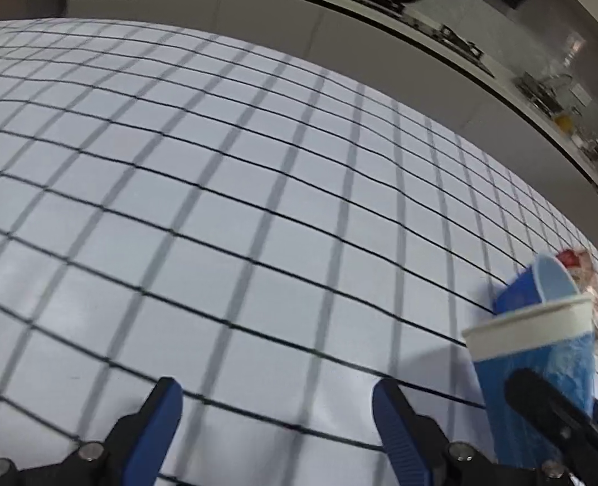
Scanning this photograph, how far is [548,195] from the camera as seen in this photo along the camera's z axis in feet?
4.953

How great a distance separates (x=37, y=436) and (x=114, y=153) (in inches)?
6.87

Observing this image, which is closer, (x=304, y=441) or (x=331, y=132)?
(x=304, y=441)

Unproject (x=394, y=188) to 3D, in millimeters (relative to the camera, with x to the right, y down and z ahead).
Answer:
(78, -46, 269)

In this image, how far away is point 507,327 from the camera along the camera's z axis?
0.423 ft

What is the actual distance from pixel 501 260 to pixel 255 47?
0.351m

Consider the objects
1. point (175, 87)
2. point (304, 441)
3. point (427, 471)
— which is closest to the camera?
point (427, 471)

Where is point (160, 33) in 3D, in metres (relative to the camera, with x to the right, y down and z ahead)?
(-0.155, -0.258, 0.328)

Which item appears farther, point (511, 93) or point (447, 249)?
point (511, 93)

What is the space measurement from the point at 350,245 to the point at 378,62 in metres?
1.371

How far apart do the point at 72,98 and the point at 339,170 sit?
8.99 inches

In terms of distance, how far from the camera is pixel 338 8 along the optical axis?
1.150 meters

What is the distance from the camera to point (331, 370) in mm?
158

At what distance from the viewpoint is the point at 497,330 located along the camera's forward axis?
13.2 cm

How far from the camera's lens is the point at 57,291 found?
0.134 m

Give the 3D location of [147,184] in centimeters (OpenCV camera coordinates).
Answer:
(-9.0, -3.8, 19.0)

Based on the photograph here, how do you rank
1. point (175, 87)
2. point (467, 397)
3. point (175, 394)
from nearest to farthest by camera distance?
point (175, 394)
point (467, 397)
point (175, 87)

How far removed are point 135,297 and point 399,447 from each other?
5.15 inches

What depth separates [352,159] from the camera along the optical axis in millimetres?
272

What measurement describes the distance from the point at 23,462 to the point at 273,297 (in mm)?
147

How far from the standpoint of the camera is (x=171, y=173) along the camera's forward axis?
201mm

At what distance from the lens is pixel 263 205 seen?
208mm

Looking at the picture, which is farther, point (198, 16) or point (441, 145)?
point (198, 16)
